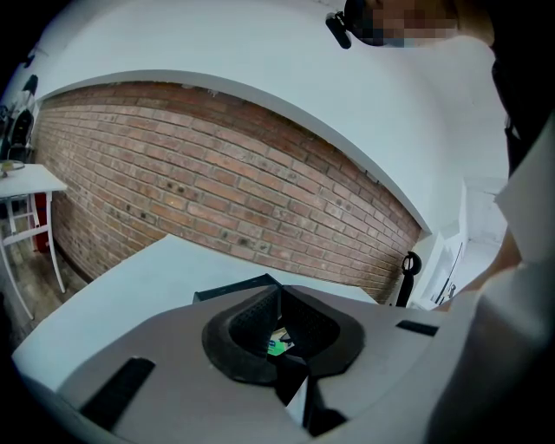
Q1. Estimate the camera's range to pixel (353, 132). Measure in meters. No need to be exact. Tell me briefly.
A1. The depth of pixel (353, 132) is 0.44 m.

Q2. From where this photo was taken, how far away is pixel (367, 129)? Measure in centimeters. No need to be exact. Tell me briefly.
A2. From where the picture was taken, pixel (367, 129) is about 45 cm away.

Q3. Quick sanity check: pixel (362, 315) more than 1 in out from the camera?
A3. Yes

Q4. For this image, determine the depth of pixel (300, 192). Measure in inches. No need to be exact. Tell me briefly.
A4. The distance from the camera to pixel (300, 192) is 23 in.

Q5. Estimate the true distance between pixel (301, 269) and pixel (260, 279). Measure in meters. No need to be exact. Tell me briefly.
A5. Going straight from pixel (301, 269) to pixel (260, 279) covers 0.34 m.

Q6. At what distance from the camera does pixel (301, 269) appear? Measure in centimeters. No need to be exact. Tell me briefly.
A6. The range from the camera to pixel (301, 269) is 66 cm.

